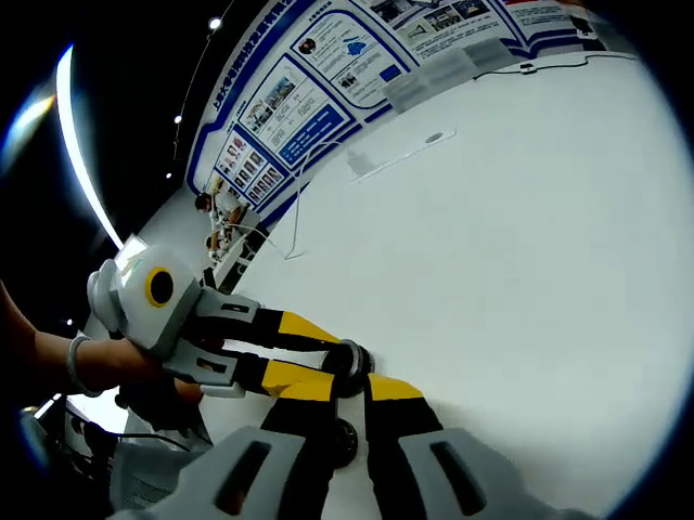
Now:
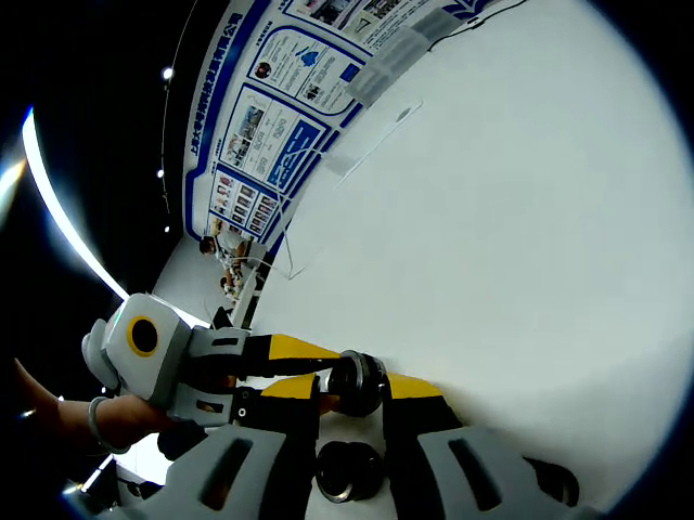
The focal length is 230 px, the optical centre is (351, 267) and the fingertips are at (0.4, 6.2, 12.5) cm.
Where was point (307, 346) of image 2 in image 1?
[313, 327]
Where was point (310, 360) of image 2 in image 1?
[314, 340]
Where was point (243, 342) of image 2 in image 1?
[254, 312]
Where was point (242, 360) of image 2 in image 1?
[250, 328]
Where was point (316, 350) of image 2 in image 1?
[320, 332]
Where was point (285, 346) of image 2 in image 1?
[295, 324]
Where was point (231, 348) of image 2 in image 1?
[241, 315]
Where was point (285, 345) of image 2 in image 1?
[295, 323]
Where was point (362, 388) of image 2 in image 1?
[353, 375]
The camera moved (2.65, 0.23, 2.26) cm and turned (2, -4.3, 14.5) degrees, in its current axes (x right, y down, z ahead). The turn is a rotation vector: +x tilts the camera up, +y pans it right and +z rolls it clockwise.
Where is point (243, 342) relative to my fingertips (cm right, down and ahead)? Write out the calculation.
Match in image 1: (254, 312)
Lens distortion: too large to triangulate
Depth ≈ 14.5 cm
Right of the camera ≈ -7.7 cm
Down from the camera ≈ 5.4 cm
From the fingertips = (right, down, depth) - fingertips = (-7.7, 5.4, 14.5) - (0.4, 6.2, 12.5) = (-8.1, -0.8, 2.0) cm
Between the fingers? no
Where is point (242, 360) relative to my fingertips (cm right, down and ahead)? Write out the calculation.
Match in image 1: (250, 328)
Lens distortion: too large to triangulate
Depth ≈ 13.7 cm
Right of the camera ≈ -7.5 cm
Down from the camera ≈ 6.4 cm
From the fingertips = (right, down, depth) - fingertips = (-7.5, 6.4, 13.7) - (0.4, 6.2, 12.5) = (-7.9, 0.2, 1.2) cm
Between the fingers? no
